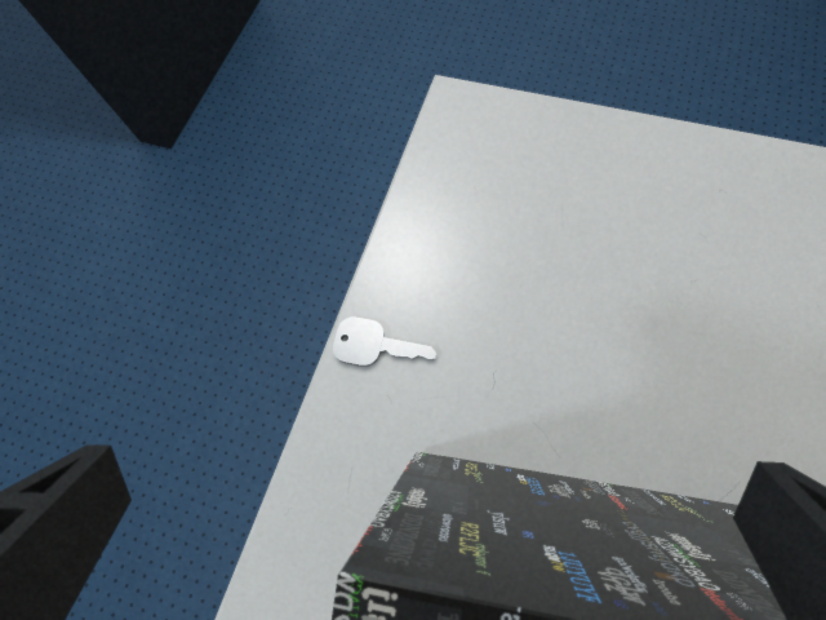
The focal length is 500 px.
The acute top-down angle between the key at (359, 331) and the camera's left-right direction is 13 deg.
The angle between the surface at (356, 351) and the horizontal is 0 deg.
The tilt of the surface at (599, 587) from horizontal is 74 deg.
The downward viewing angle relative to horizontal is 68 deg.
